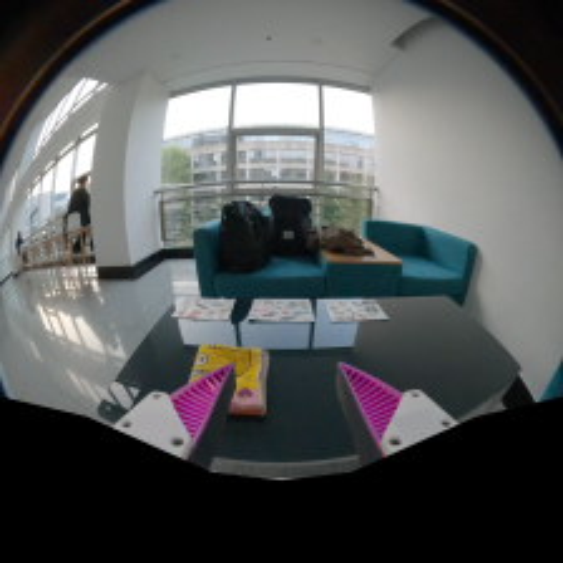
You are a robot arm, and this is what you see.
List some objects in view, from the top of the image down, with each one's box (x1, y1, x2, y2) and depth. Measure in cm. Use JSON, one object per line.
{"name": "black backpack", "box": [269, 196, 312, 256], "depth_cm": 147.4}
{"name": "black backpack", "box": [219, 201, 271, 274], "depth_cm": 111.8}
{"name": "teal sofa", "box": [362, 219, 478, 304], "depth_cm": 142.7}
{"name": "teal sofa", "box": [194, 219, 324, 299], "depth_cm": 113.9}
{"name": "brown bag", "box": [319, 224, 372, 256], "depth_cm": 118.6}
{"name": "wooden side table", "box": [319, 239, 402, 297], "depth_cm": 112.0}
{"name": "printed paper sheet", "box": [171, 297, 236, 322], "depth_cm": 74.5}
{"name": "printed paper sheet", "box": [249, 299, 314, 322], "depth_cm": 74.3}
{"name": "printed paper sheet", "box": [327, 299, 390, 322], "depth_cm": 74.3}
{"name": "yellow and pink package", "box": [189, 344, 269, 415], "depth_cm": 46.0}

